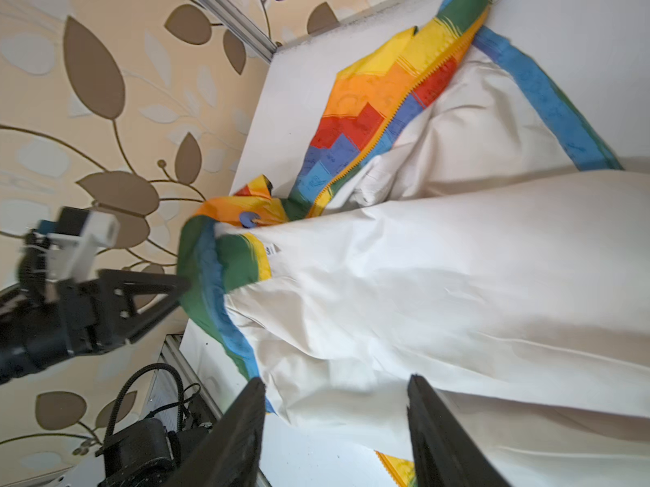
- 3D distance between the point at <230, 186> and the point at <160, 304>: 47.2 cm
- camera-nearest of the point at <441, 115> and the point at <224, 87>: the point at <441, 115>
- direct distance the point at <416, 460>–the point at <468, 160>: 29.2 cm
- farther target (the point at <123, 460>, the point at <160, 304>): the point at <123, 460>
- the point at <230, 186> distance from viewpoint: 73.6 cm
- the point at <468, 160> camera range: 28.6 cm
